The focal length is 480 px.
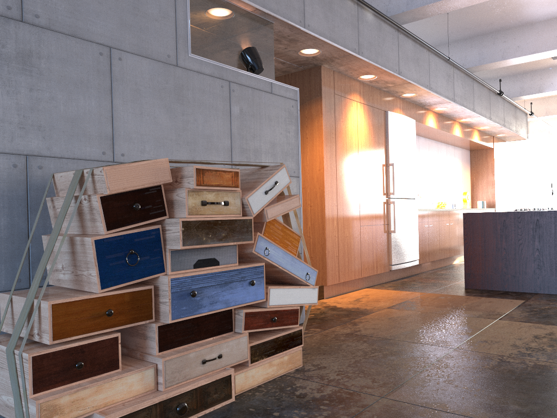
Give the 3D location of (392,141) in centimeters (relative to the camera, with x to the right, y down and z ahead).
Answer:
(134, -111, 690)

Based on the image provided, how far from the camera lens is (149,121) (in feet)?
10.3

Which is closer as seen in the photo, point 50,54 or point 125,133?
point 50,54

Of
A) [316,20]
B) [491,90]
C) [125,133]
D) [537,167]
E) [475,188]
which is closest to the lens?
[125,133]

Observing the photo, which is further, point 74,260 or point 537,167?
point 537,167

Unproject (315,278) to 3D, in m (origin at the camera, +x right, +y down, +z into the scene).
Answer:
(0.11, 0.41, 3.31)

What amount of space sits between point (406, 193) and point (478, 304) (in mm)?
2525

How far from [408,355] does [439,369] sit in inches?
13.3

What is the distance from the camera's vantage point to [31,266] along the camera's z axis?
253cm

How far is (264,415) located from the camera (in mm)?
2368

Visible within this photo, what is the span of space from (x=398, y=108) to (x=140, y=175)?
562 centimetres

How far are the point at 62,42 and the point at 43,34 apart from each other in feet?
0.35

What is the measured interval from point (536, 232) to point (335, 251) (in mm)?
2355

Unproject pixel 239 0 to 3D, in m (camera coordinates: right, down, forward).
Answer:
(-0.48, -1.75, 3.86)

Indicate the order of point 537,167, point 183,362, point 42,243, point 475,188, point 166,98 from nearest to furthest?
1. point 183,362
2. point 42,243
3. point 166,98
4. point 475,188
5. point 537,167

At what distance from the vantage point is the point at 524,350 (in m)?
3.33

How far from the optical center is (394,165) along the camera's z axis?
22.8ft

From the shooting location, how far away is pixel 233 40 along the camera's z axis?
3.90m

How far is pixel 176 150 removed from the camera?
3.29m

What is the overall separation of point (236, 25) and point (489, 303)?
3.72m

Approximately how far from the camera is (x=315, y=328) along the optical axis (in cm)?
417

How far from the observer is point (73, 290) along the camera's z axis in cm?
222

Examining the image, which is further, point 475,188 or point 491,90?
point 475,188
